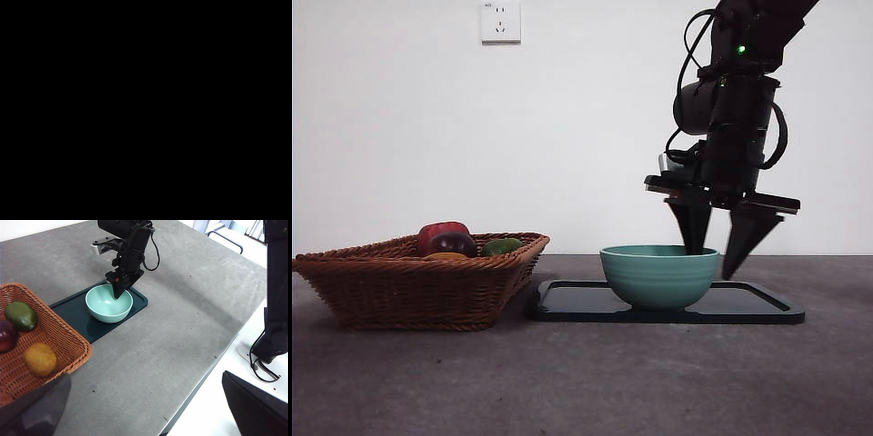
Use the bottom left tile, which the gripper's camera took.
the green fruit @ x=20, y=315 length estimate (m) = 0.076
the brownish-orange oval fruit @ x=39, y=360 camera depth (m) = 0.393
the green fruit @ x=20, y=315 width (real) (m) = 0.049
camera range to the dark purple fruit @ x=8, y=335 (m) = 0.412
